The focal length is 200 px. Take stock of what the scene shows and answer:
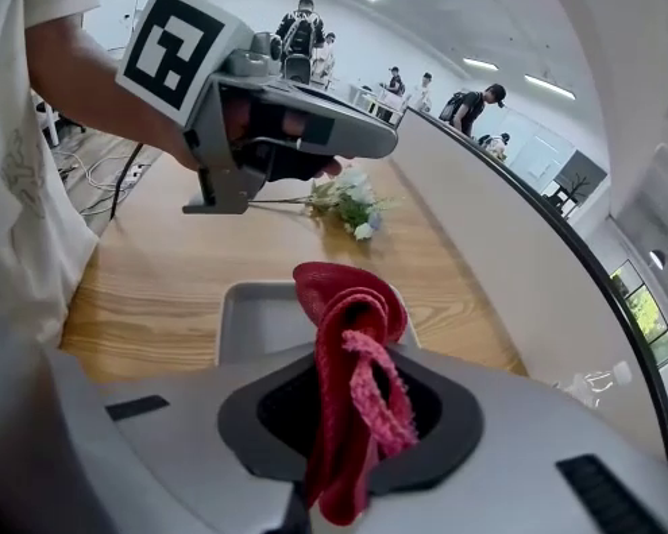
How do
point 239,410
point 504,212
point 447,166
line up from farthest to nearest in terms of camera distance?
point 447,166
point 504,212
point 239,410

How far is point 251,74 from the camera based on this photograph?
9.2cm

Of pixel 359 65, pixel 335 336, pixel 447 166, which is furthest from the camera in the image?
pixel 359 65

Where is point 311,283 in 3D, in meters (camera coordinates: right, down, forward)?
(-0.013, 0.010, 0.119)

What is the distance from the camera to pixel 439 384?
0.06 m

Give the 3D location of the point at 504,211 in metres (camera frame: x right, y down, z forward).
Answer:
(0.438, -0.136, 0.408)

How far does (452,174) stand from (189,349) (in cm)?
76.5

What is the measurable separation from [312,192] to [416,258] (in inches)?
11.31

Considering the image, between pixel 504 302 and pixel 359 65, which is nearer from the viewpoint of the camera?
pixel 504 302

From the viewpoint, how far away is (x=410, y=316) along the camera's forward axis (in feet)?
1.16

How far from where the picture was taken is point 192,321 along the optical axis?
237 millimetres

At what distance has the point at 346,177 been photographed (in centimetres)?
40.8

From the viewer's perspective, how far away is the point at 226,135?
0.10m

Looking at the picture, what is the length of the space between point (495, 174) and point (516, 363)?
0.49m

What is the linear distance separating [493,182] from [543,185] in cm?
468.7

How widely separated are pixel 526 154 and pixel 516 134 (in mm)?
626

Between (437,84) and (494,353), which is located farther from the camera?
(437,84)

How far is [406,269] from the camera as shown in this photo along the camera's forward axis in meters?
0.43

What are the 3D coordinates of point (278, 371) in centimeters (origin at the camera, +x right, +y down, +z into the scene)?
(-2.2, 4.2, 7.8)

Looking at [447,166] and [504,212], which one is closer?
[504,212]

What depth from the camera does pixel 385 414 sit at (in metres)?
0.07

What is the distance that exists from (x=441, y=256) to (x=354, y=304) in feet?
1.61

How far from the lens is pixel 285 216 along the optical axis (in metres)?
0.40
